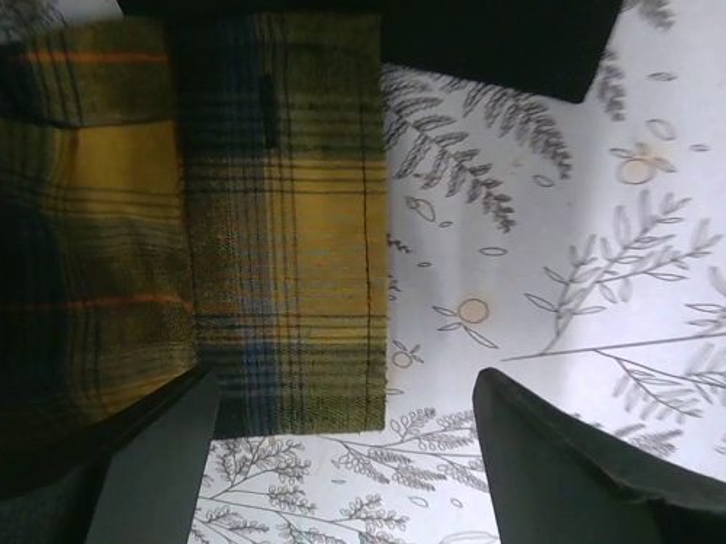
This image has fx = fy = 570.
Operator: What is the distance between the camera and the spot at x=385, y=367? [centimeters]
Robot: 16.8 cm
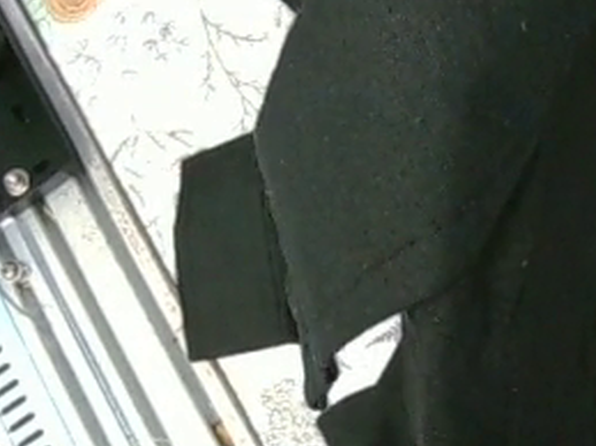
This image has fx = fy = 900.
Operator: What is the distance between the camera and the spot at x=447, y=54? [centimeters]
Robot: 9.9 cm
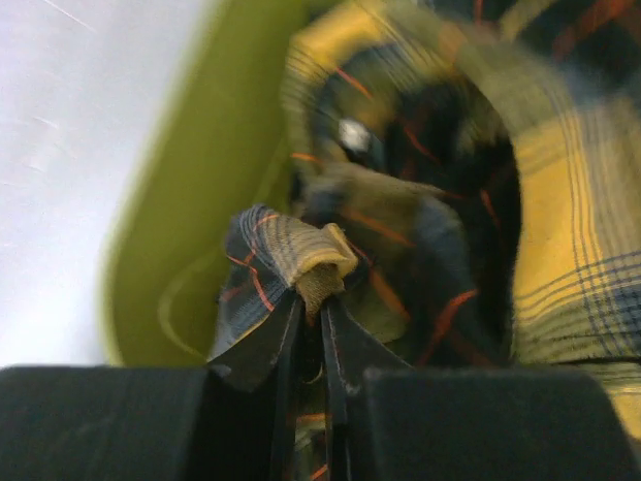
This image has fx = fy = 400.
Operator: What is the distance between the camera and the spot at x=64, y=132? [centimeters]
Robot: 30.4 cm
